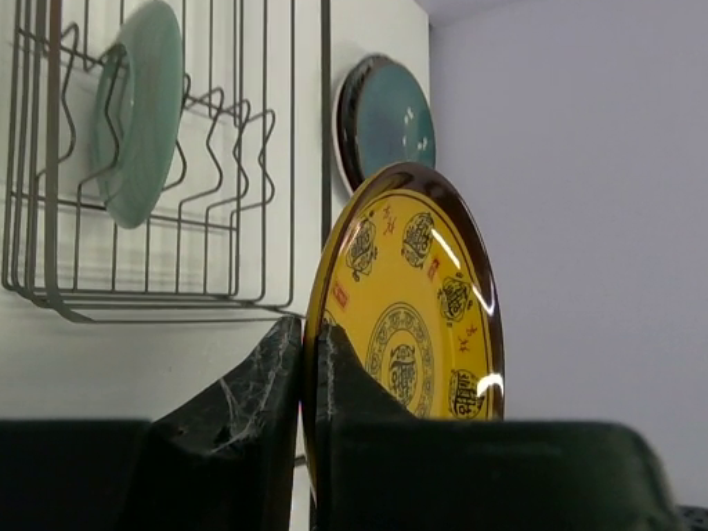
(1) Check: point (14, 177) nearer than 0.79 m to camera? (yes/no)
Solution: yes
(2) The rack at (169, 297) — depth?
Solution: 0.459 m
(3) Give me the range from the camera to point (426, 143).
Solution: 0.812 m
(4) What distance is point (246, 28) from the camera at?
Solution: 0.557 m
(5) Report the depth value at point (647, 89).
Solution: 0.819 m
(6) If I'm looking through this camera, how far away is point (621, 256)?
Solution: 0.816 m
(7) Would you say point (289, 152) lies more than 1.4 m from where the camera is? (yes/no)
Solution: no
